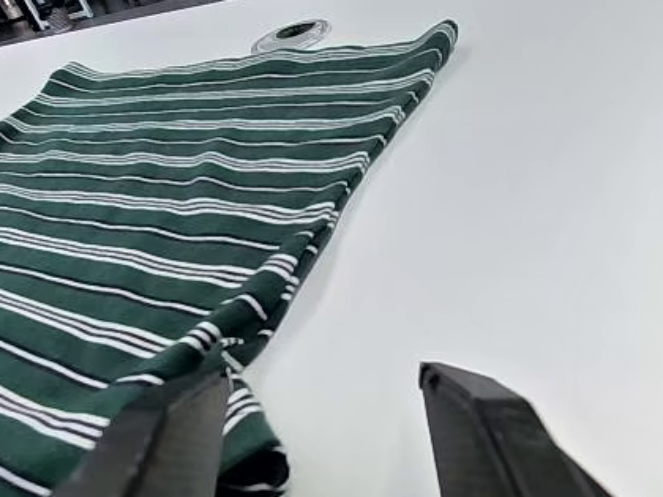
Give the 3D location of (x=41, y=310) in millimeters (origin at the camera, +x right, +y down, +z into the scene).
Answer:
(-133, 29, 222)

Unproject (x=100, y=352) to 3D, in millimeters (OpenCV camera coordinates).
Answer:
(-91, 41, 188)

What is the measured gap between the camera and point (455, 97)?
28.9 cm

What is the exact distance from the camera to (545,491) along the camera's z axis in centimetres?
5.6

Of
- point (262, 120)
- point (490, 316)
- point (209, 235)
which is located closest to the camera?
point (490, 316)

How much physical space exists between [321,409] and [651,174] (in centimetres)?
16.2

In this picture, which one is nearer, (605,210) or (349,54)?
(605,210)

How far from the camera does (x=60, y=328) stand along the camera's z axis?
8.13 inches

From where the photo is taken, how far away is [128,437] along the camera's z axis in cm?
6.7

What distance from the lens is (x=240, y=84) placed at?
0.377 m

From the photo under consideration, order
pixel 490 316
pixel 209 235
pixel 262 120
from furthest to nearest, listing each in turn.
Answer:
pixel 262 120, pixel 209 235, pixel 490 316

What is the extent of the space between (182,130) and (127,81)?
149 millimetres

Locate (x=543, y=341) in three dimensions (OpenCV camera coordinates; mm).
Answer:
(68, 30, 150)

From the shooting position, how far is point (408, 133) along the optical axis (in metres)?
0.270

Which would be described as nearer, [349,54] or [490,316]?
[490,316]

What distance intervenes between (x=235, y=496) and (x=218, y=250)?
0.393ft

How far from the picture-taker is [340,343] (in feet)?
0.556

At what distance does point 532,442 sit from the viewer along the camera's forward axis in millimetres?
63

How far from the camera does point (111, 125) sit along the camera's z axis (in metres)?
0.388

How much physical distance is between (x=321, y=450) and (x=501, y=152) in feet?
0.550

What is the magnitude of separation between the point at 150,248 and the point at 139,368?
3.29 inches

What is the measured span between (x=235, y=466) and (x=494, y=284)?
0.109 meters

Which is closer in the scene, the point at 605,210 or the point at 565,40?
the point at 605,210
